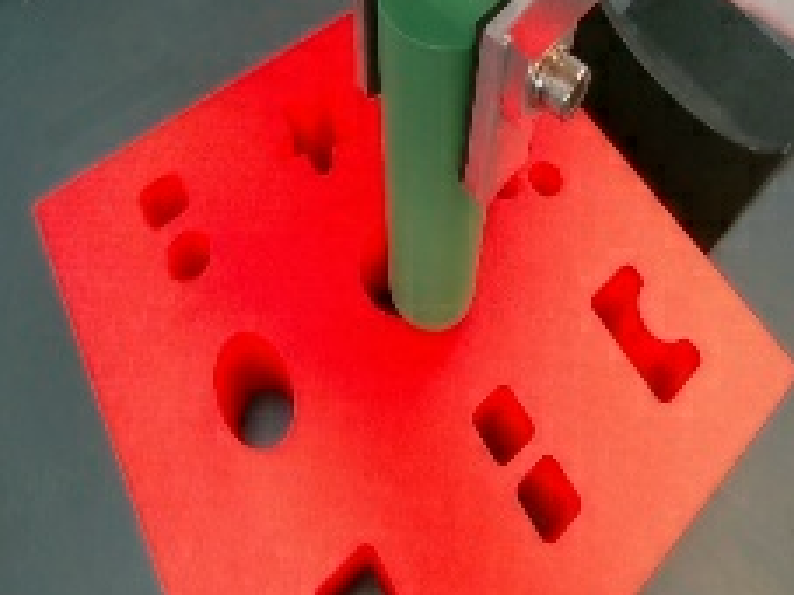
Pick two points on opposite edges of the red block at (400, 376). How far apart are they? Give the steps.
Physical size: about 22.8 cm
Endpoints: (145, 534), (666, 212)
Apparent size = sqrt((666 - 145)^2 + (534 - 212)^2) = 612 px
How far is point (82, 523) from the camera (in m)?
0.226
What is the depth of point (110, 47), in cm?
33.1
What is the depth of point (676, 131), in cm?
26.8
